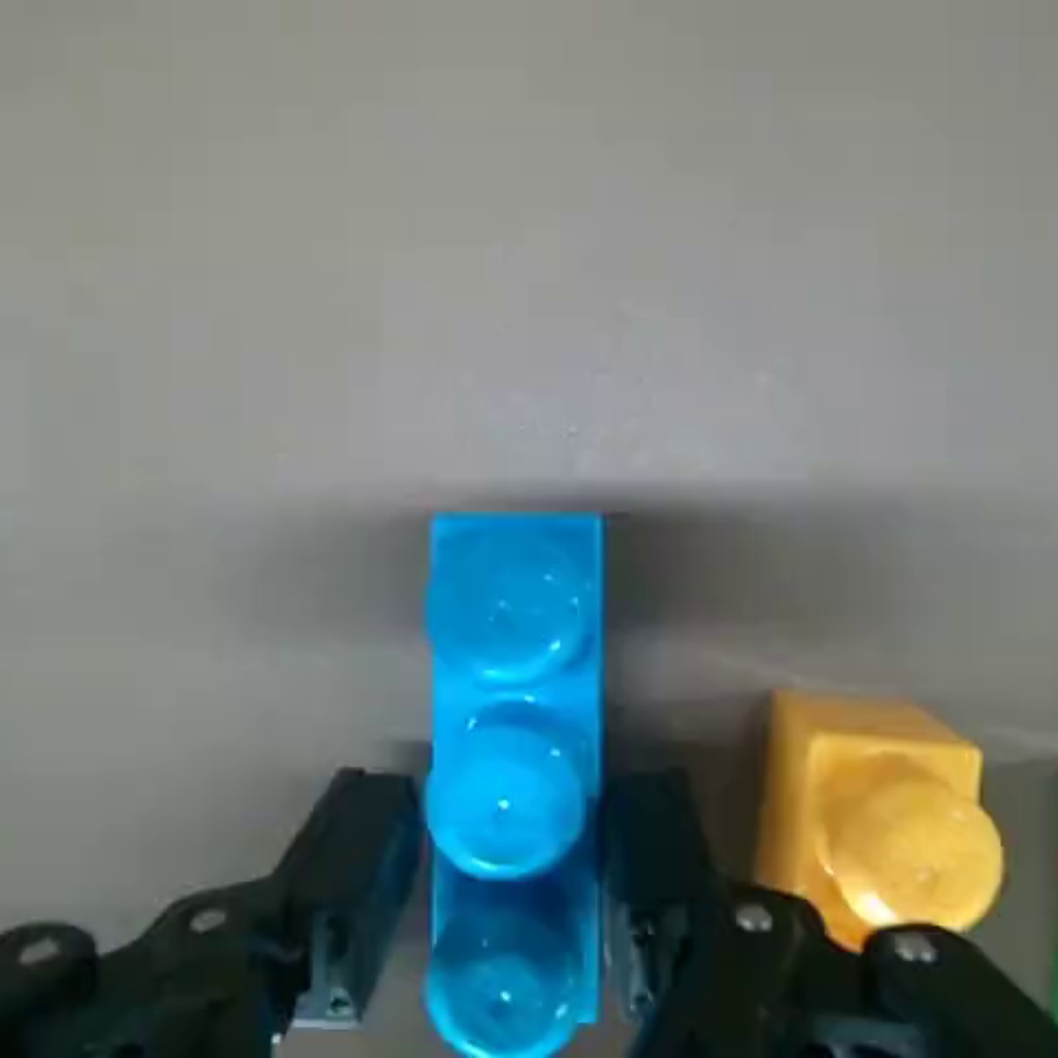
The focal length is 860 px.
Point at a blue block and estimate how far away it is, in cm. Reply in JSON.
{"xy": [519, 578], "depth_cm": 14.0}
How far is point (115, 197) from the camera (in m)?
0.193
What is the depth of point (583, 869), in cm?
14.3
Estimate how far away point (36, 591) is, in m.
0.197
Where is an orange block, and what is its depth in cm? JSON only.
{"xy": [876, 827], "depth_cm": 13.9}
